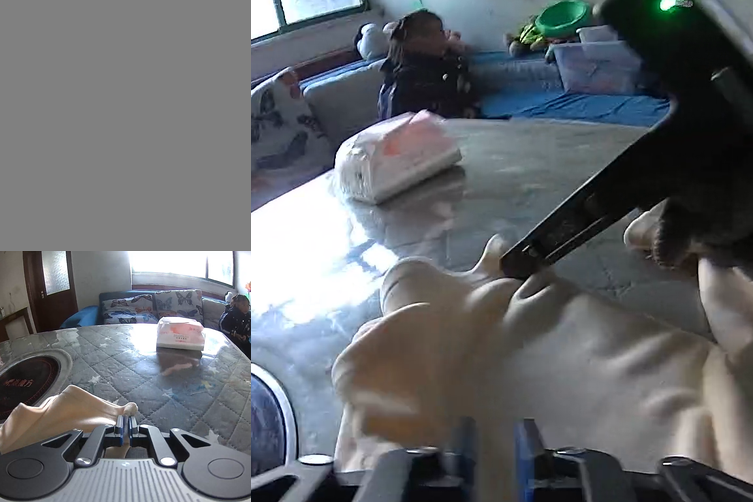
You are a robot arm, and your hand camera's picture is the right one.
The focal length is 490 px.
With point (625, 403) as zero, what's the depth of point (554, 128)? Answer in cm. 41.6
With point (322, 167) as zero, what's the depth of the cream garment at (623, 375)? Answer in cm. -165.0
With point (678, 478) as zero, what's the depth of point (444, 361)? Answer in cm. 13.4
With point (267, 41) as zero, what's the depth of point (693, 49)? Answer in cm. -224.7
